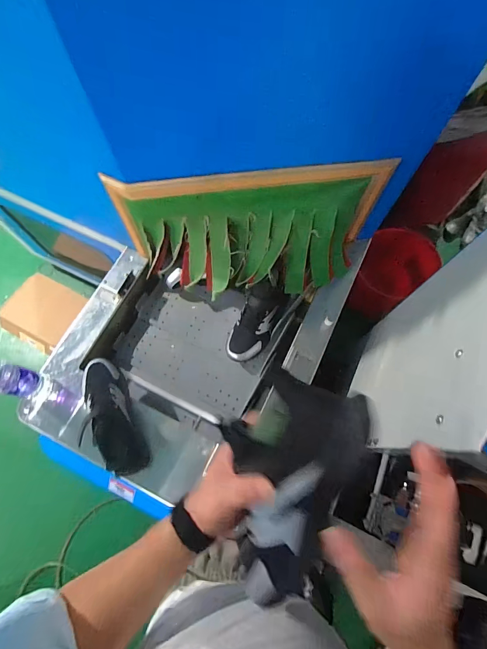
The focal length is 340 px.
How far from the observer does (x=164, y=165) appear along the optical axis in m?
0.668

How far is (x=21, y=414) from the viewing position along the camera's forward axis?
0.778 metres

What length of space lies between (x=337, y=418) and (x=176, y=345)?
655mm

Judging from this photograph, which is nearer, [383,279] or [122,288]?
[122,288]

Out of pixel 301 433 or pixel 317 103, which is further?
pixel 317 103

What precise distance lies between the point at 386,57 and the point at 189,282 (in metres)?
0.595

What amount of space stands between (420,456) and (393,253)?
1277mm

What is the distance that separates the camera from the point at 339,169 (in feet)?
2.305

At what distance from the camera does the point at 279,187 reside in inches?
29.37

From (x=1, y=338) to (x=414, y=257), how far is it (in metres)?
1.782

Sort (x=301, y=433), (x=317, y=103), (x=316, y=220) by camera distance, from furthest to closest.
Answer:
(x=316, y=220) → (x=317, y=103) → (x=301, y=433)

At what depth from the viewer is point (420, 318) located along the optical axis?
0.612 metres

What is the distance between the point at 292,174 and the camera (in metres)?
0.726

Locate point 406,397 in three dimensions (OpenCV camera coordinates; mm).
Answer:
(251, 113, 522)

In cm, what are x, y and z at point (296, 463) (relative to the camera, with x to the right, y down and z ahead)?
(5.4, 14.0, 34.0)

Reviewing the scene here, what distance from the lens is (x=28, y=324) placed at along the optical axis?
1519 mm

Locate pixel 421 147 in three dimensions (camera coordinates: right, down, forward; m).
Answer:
(0.336, -0.334, 0.638)

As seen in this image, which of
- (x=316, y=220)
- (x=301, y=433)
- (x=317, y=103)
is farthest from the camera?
(x=316, y=220)

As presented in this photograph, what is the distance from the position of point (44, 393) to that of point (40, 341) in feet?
2.947

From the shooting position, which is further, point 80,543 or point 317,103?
point 80,543

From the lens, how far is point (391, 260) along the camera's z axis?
1.429 metres

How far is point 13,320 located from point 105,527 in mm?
966

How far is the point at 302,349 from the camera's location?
827 millimetres
